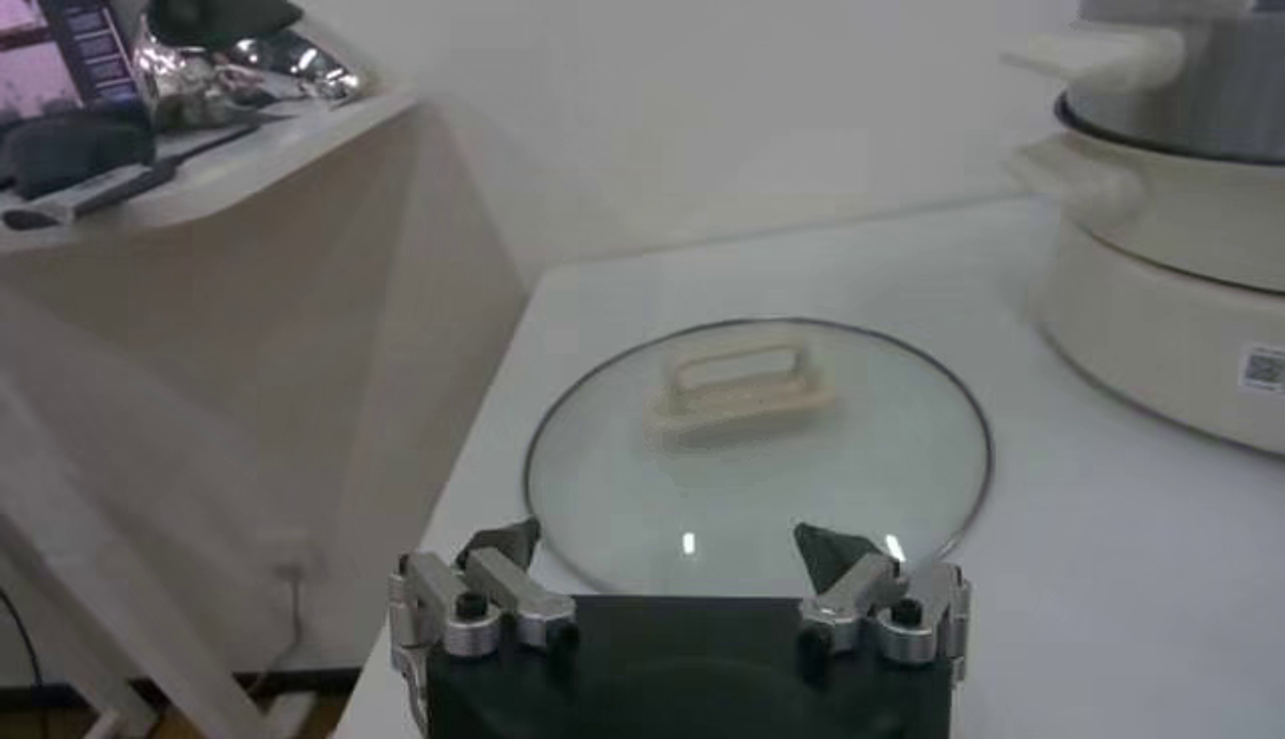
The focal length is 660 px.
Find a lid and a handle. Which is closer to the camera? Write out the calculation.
Lid: at (755, 426), depth ~ 41.6 cm
Handle: at (1109, 57), depth ~ 28.9 cm
Comparison: 28.9 < 41.6
Closer to the camera: handle
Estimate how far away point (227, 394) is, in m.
0.828
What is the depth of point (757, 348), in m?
0.378
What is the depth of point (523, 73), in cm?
60.5
